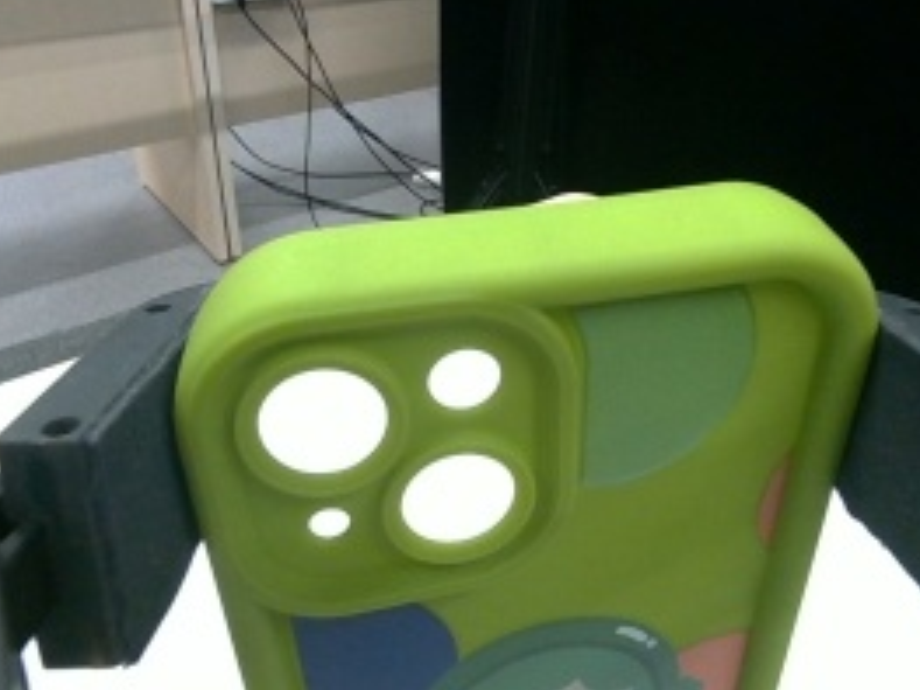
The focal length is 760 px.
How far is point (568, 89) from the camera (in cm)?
145.0
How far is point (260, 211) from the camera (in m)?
2.00
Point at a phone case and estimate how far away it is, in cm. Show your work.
Pixel: (515, 404)
Edge pixels: (180, 437), (844, 437)
Size in the image = 844 - 180 = 664 px
True size ≈ 7.5 cm
Distance = focal length * true size / size in the image = 760 * 7.5 / 664 = 8.6 cm
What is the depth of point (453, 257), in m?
0.08
